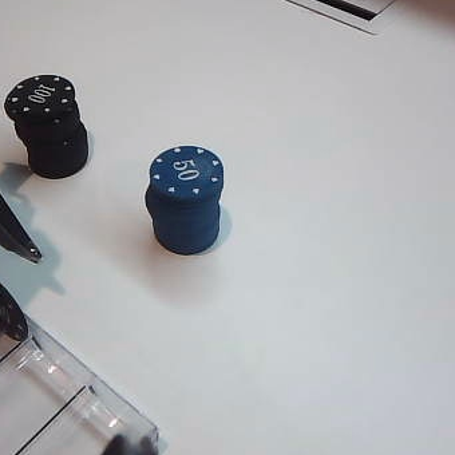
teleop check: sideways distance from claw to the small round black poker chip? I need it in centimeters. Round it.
To be in line with the small round black poker chip, the fingertips should slide 8 centimeters to the left.
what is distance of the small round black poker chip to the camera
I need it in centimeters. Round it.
Relative to the camera, the small round black poker chip sits at a depth of 29 centimeters.
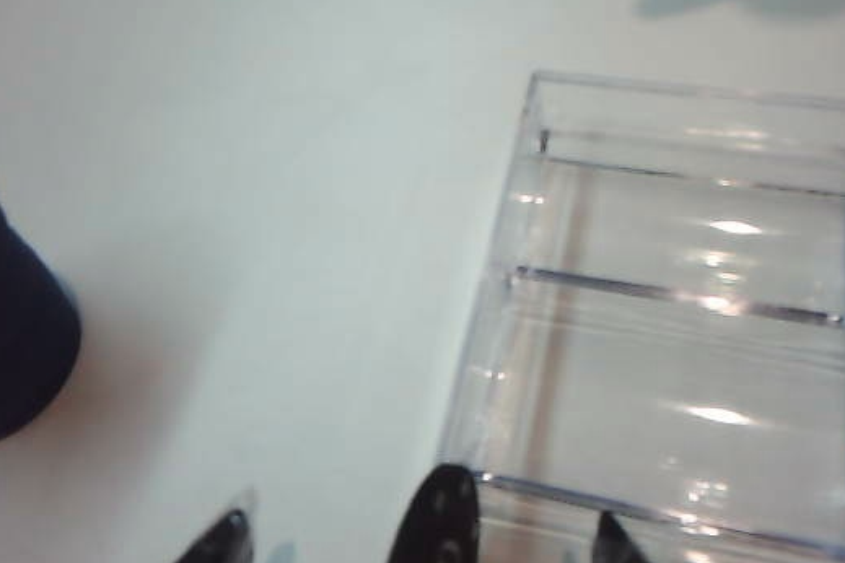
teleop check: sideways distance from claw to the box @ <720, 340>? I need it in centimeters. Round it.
To be in line with the box @ <720, 340>, the fingertips should slide 6 centimeters to the right.
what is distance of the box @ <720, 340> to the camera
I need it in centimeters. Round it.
Relative to the camera, the box @ <720, 340> sits at a depth of 15 centimeters.
